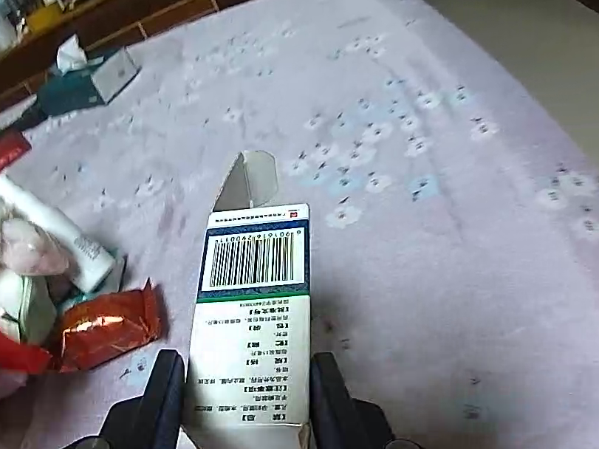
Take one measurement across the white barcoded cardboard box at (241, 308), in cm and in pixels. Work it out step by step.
Physical size ≈ 3.3 cm
Edge pixels: (195, 305), (309, 313)
Size in pixels = √((309 - 195)² + (313 - 305)²) = 114 px
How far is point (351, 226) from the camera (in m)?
0.263
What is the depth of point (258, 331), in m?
0.119
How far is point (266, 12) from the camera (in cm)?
63.2
